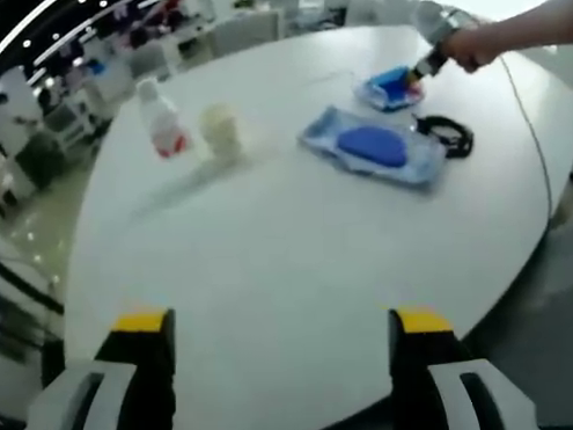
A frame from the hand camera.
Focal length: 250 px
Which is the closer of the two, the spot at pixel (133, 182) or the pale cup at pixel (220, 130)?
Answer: Pretty sure it's the pale cup at pixel (220, 130).
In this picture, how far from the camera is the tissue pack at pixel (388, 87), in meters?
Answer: Estimated at 0.404 m.
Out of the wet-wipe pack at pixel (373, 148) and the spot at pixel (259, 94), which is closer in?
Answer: the wet-wipe pack at pixel (373, 148)
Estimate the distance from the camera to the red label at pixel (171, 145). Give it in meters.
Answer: Maybe 0.298 m.
